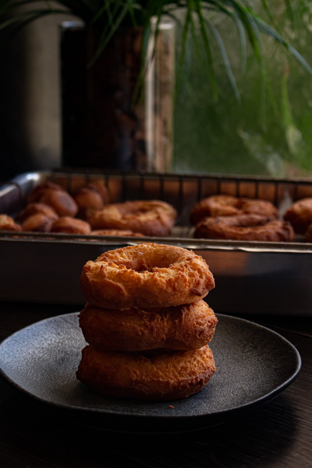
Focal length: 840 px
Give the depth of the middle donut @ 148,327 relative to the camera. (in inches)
20.3 in from the camera.

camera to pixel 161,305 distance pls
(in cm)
51.6 cm or so.

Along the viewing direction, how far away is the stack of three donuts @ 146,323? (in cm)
Estimated at 51.7 cm.

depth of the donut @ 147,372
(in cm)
Approximately 52.2 cm.

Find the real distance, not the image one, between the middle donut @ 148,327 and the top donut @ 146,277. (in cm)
They're about 3.1 cm apart.

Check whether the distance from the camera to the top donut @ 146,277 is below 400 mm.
No

